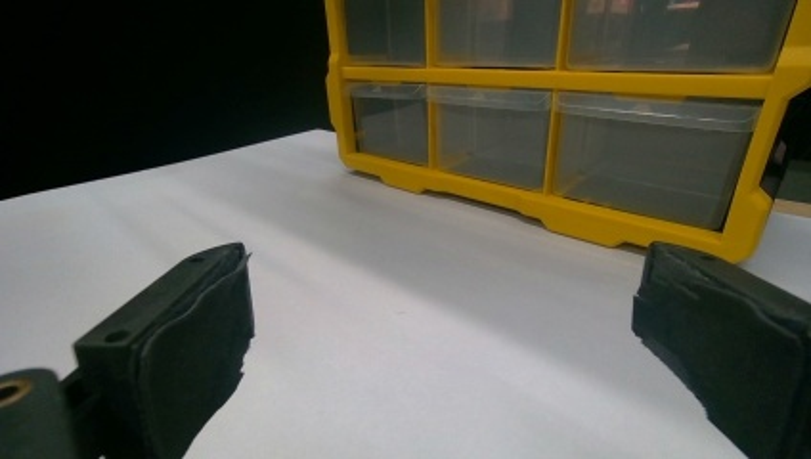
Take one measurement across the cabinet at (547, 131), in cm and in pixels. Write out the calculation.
Actual size ≈ 38.6 cm
Opposite edges: (335, 131), (777, 131)
Size in pixels = 777 - 335 = 442 px
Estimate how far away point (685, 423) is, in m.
0.171
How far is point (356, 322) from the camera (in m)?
0.242
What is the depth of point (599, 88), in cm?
27.5
